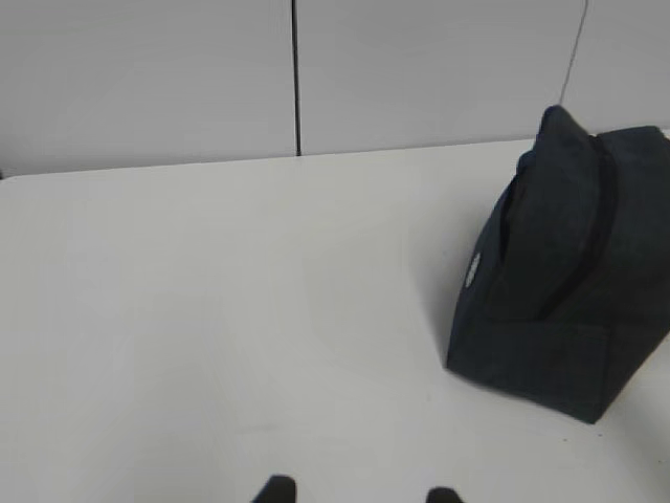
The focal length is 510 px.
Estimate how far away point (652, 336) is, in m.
0.368
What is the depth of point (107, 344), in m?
0.460
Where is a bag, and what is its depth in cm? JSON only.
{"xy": [565, 304], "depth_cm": 36.8}
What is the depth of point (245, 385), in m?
0.428
